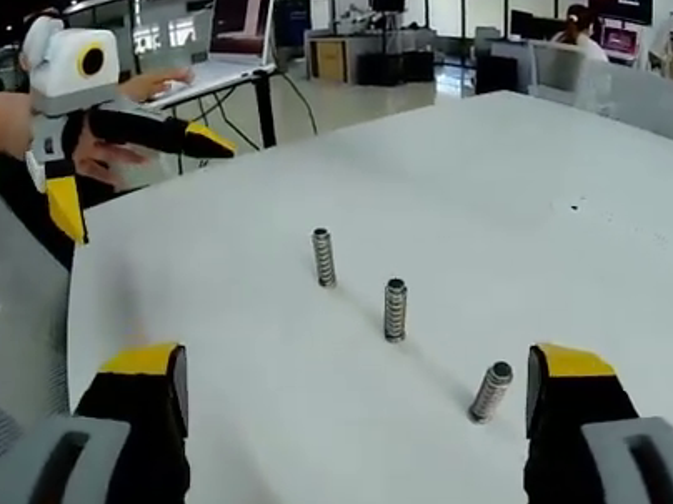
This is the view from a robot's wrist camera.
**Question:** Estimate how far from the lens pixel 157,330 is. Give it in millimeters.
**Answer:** about 285 millimeters

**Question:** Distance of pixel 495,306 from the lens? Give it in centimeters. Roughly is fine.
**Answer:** about 28 centimeters

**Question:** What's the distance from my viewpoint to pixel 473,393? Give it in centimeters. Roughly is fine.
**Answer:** about 22 centimeters

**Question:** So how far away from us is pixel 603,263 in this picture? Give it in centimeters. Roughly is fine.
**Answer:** about 30 centimeters

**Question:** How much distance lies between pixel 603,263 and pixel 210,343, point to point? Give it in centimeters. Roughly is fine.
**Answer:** about 39 centimeters

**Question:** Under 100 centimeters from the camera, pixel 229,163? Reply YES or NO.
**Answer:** YES

